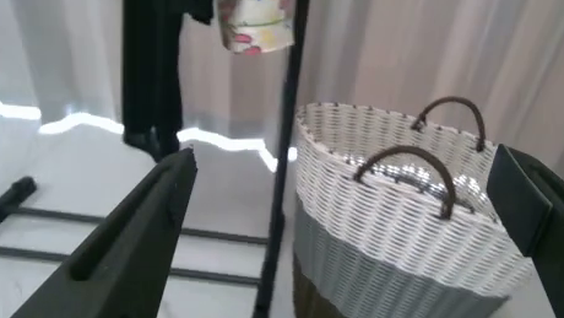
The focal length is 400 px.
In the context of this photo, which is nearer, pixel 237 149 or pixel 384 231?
pixel 384 231

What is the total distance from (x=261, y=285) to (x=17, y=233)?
618 millimetres

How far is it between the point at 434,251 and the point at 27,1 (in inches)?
54.18

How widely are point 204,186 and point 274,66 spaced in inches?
17.45

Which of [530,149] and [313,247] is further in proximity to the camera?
[530,149]

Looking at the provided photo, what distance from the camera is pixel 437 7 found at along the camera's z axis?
1151 mm

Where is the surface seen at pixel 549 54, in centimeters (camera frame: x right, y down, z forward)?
(83.3, -32.5, 116.1)

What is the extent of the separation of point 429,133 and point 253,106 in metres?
0.731

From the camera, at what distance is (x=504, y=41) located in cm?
116.4

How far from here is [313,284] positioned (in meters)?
0.748

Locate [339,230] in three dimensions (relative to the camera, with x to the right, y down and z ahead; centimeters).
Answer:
(9.6, 11.8, 64.6)

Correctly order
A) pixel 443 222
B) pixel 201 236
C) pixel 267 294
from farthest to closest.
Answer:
pixel 201 236
pixel 267 294
pixel 443 222

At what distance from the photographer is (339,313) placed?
0.707 m

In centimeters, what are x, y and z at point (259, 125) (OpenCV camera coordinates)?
(-7.7, -11.7, 142.6)

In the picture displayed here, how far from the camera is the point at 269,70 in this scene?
1.318 meters

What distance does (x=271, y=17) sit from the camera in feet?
1.897

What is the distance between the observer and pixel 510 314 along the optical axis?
93.4 cm

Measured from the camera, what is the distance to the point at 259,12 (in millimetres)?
574

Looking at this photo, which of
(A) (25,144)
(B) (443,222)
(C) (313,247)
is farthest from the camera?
(A) (25,144)

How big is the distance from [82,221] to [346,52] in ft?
2.959

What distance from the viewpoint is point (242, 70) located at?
134.0 cm

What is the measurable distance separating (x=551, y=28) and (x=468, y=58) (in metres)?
0.245

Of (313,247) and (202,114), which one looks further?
(202,114)
